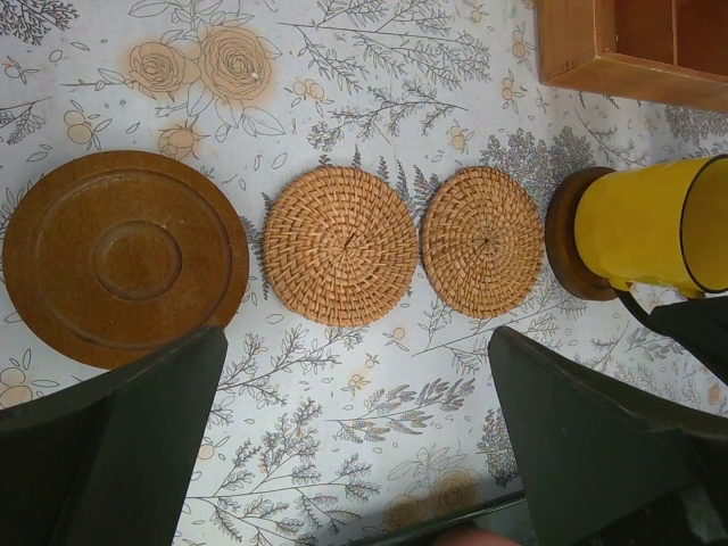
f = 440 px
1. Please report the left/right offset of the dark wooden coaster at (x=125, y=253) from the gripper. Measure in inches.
4.6 inches left
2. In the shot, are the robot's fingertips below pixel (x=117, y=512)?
no
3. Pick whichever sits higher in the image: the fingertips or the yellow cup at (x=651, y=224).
the yellow cup at (x=651, y=224)
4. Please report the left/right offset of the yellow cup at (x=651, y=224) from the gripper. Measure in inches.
7.3 inches right
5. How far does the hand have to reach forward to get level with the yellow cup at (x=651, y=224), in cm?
approx. 12.3 centimeters
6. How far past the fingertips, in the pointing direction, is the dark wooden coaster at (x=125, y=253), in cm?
approx. 6.9 centimeters
